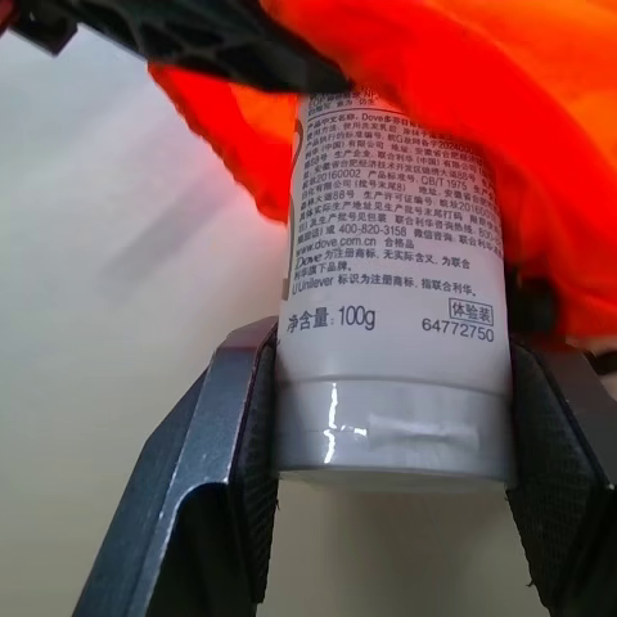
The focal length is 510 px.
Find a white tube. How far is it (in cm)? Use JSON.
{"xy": [391, 309], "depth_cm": 7.5}
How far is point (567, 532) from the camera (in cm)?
6.2
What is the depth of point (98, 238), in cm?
17.9
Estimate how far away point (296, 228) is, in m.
0.089
